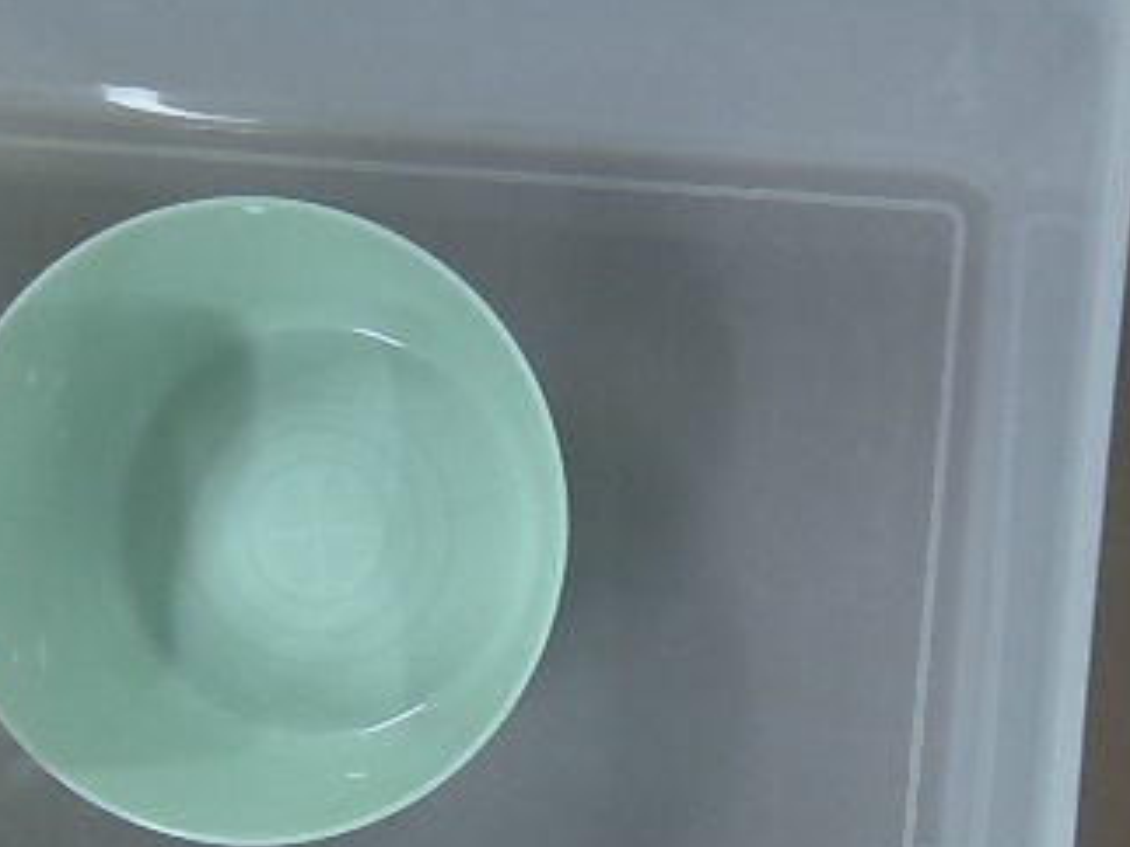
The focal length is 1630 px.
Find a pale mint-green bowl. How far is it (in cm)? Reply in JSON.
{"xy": [250, 481], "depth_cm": 34.4}
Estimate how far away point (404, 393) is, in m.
0.342
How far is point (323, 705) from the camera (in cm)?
34.1
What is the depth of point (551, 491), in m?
0.300
